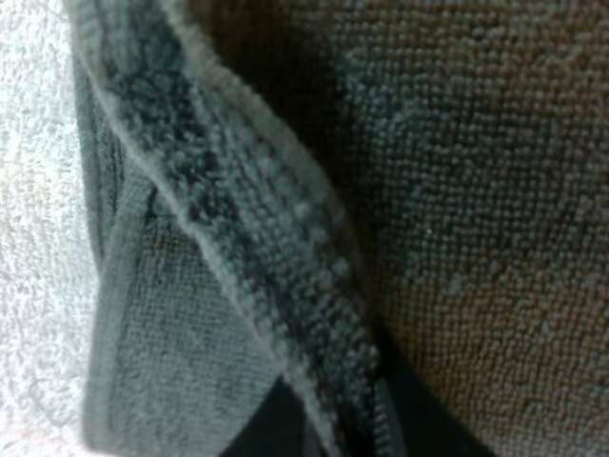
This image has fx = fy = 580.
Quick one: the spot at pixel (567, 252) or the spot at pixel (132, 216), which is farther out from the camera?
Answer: spot at pixel (132, 216)
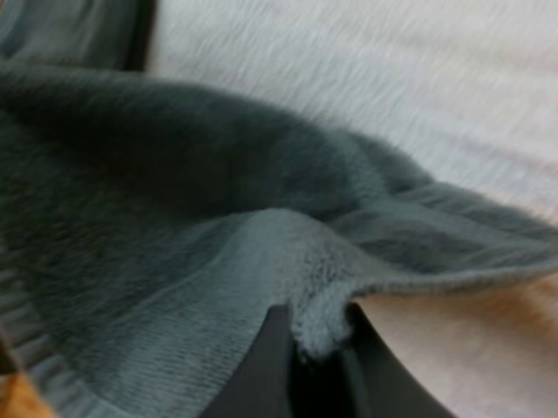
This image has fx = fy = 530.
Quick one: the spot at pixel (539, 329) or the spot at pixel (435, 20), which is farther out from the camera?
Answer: spot at pixel (435, 20)
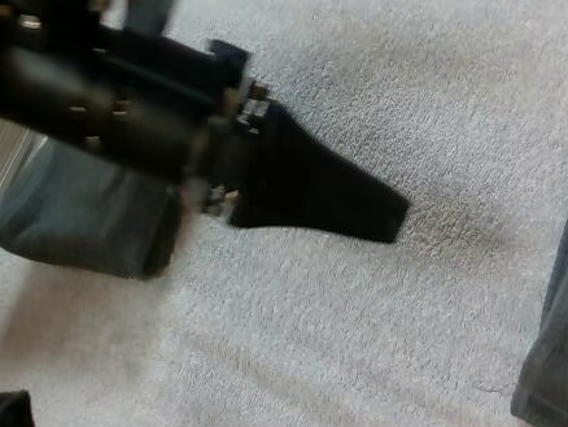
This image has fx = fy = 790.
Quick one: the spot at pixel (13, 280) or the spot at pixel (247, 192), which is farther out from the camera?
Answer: spot at pixel (13, 280)
